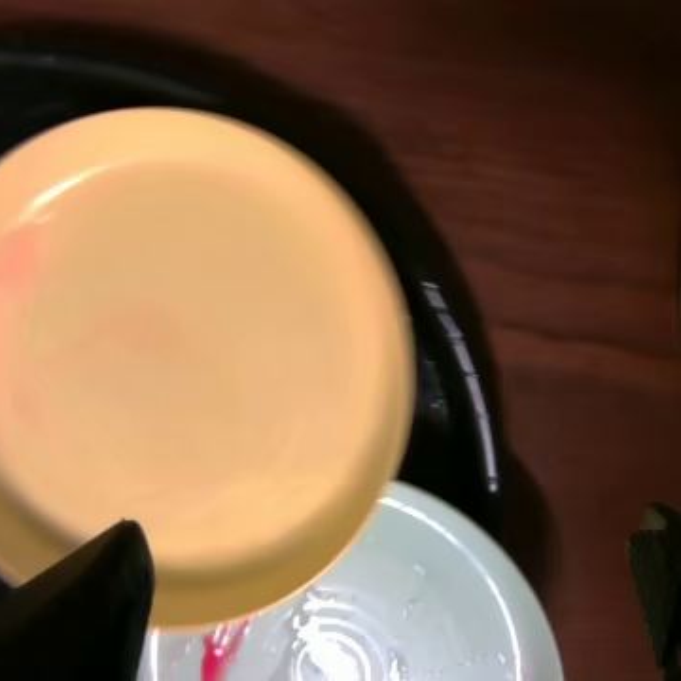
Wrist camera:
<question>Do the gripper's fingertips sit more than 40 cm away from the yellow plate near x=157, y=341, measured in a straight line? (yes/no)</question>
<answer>No.</answer>
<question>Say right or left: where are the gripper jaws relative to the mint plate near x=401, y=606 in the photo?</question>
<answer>Left.</answer>
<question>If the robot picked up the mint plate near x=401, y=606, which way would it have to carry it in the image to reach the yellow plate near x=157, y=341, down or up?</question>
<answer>Up.</answer>
